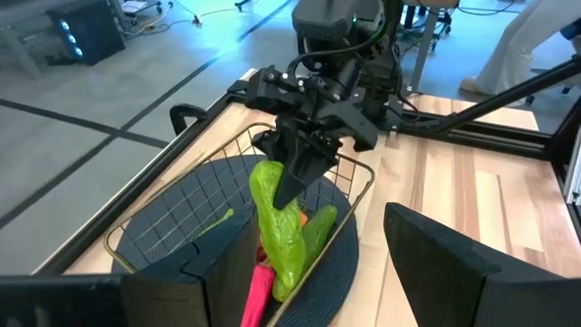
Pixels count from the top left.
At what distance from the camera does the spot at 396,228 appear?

9.4 centimetres

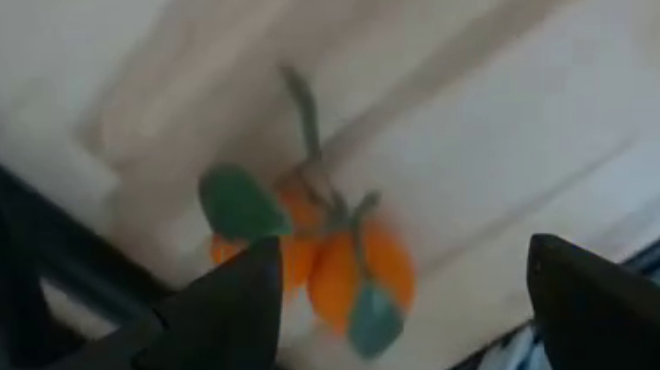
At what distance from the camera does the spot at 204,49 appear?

21.6 centimetres

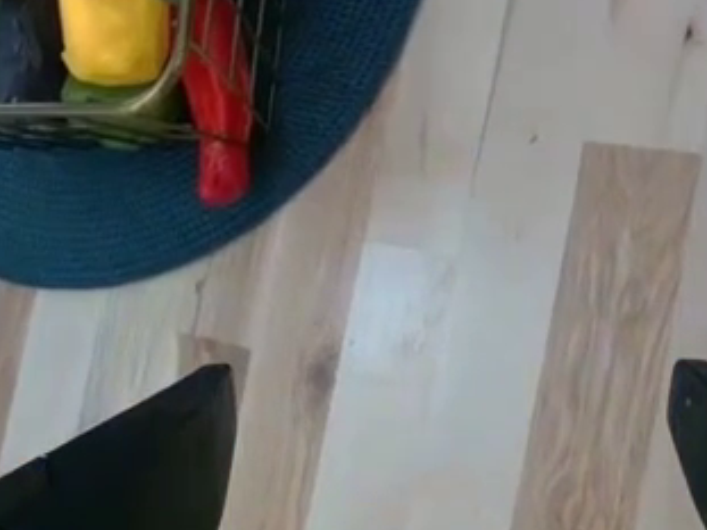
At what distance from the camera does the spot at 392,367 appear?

32.5 centimetres

